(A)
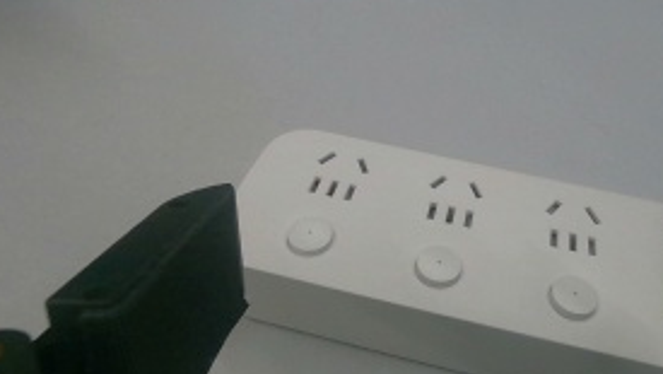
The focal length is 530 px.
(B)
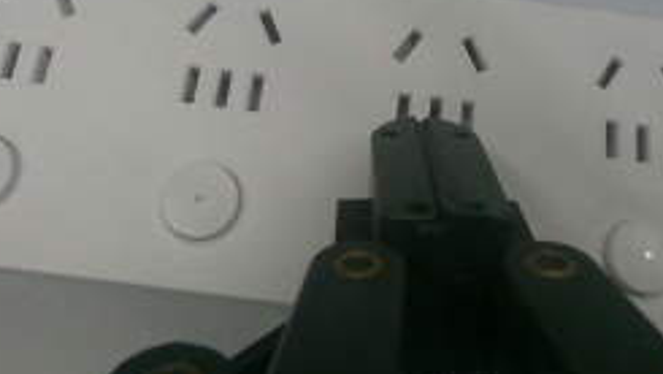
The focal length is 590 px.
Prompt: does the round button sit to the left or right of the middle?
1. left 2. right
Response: 1

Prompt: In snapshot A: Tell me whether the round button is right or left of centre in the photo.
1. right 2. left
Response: 1

